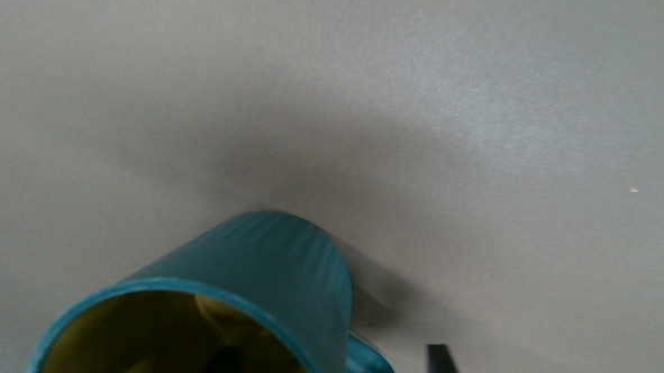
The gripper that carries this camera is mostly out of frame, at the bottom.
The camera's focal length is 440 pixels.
Ignoring sideways offset, the handle at (365, 367) is ahead of the fingertips along the gripper's pointing direction by 23 millimeters.
You point straight at the handle at (365, 367) after moving 12 millimeters to the right and 14 millimeters down.
